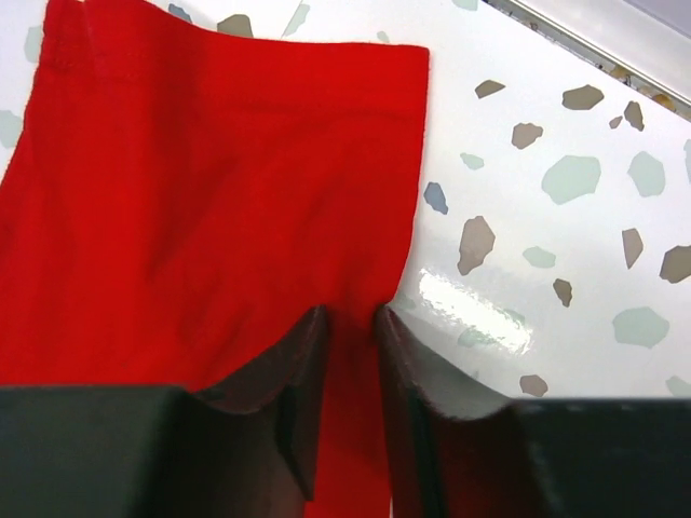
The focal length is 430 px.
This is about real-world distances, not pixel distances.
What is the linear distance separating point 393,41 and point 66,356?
0.164 metres

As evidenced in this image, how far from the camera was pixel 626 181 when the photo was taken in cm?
14.7

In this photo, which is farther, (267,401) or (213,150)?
(213,150)

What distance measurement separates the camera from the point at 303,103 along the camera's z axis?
14.7 cm

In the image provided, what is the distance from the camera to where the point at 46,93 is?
150 millimetres

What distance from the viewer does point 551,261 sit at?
149 millimetres

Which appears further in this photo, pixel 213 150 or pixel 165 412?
pixel 213 150

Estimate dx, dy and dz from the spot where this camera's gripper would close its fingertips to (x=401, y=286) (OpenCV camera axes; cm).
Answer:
(1.8, -1.0, 0.3)

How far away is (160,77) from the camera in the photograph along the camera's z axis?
145mm

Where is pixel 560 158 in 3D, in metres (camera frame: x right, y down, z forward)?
(0.072, -0.038, 0.147)

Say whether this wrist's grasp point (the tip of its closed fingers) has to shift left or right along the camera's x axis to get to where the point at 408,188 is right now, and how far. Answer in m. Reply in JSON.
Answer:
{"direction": "right", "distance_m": 0.020}

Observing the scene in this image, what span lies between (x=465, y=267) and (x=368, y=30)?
9.0 centimetres

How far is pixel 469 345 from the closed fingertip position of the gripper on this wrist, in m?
0.044

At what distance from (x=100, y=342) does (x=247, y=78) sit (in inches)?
4.27

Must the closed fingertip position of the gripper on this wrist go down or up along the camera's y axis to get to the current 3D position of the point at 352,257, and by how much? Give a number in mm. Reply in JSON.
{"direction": "up", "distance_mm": 21}

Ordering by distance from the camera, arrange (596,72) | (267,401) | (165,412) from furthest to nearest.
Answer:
(596,72) > (267,401) > (165,412)

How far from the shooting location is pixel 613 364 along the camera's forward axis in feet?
0.494

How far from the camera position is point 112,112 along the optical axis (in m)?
0.148

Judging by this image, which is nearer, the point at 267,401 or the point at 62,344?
the point at 267,401

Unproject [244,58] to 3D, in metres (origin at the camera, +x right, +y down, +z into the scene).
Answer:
(-0.038, -0.072, 0.147)

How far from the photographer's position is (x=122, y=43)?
14.2cm

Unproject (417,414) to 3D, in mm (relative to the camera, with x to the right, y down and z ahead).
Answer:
(10, 23, 66)

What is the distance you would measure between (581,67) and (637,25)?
2.7cm

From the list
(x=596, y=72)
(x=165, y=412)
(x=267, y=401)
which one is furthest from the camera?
(x=596, y=72)

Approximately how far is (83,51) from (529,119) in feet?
0.522

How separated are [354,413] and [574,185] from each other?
11.2 centimetres

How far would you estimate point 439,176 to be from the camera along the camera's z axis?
14.9cm
